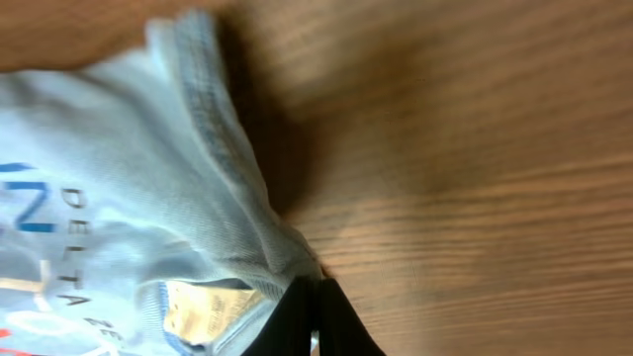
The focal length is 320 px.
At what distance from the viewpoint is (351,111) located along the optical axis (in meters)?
0.162

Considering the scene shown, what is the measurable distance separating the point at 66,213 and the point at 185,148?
0.094 metres

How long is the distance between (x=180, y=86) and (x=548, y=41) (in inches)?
6.66

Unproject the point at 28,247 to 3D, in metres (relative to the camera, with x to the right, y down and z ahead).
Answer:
(-0.182, 0.045, 0.202)

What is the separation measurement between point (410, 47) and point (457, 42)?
0.79 inches

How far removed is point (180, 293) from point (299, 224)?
0.278 ft

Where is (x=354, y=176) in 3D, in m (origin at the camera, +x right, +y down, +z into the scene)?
(0.023, 0.000, 0.178)

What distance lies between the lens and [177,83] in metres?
0.158

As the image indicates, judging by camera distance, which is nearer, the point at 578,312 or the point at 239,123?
the point at 239,123

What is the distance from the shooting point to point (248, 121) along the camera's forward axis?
0.568 feet

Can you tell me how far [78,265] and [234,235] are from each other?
115 mm

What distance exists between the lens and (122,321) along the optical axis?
21.1 centimetres

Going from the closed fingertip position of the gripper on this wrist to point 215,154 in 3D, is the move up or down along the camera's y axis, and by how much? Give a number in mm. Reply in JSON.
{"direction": "up", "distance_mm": 46}

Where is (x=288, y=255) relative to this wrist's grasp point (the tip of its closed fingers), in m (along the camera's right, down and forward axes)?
(-0.012, 0.002, 0.055)

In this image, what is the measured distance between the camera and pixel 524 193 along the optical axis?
0.168 metres

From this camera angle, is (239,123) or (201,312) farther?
(201,312)

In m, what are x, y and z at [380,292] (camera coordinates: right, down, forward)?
(0.044, 0.076, 0.212)

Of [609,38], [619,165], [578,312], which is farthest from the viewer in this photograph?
[578,312]

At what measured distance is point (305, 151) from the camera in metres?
0.176

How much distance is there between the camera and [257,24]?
0.151 metres

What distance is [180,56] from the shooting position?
0.511 feet

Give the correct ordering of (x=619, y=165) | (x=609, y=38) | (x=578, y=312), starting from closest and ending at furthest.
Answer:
(x=609, y=38) → (x=619, y=165) → (x=578, y=312)

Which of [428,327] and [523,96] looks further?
[428,327]

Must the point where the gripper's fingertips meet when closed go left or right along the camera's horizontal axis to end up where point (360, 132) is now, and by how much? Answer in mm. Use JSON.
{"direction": "right", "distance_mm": 25}

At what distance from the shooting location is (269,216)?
0.158 metres

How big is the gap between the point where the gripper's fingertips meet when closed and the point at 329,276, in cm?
12.1
